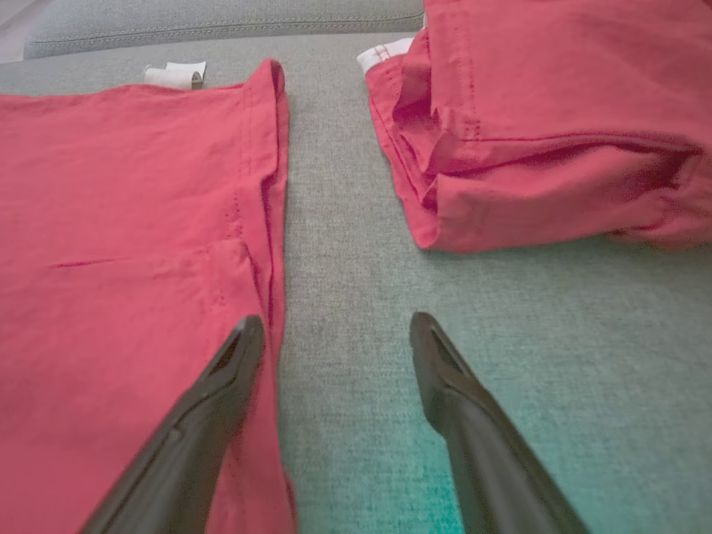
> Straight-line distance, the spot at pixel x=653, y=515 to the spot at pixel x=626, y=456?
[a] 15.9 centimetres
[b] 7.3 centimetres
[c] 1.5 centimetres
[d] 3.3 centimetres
c
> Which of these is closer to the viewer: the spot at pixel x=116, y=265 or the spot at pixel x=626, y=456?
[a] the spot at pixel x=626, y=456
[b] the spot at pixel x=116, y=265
a
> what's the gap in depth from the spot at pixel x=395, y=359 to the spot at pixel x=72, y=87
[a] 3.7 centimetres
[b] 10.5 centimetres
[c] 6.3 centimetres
b
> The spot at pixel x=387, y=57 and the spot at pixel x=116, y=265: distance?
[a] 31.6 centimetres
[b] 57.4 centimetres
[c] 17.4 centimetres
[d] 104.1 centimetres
c
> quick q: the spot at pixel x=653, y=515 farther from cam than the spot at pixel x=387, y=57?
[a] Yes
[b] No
b
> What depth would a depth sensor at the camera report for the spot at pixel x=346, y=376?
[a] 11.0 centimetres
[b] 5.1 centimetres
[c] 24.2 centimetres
a
